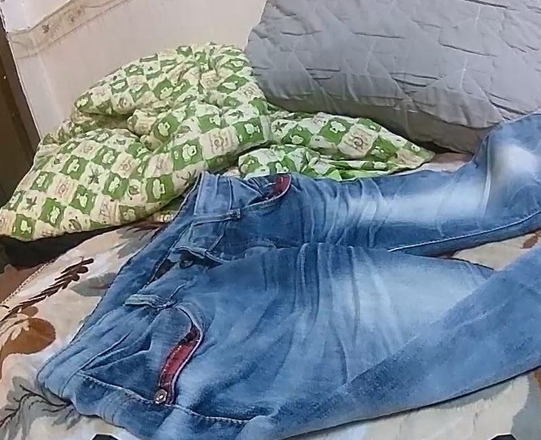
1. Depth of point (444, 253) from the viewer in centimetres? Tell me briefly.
About 34.5 cm.
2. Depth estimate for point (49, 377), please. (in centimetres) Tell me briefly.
About 26.5 cm from the camera.
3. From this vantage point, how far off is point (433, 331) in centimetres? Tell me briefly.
It's roughly 20.2 cm from the lens.
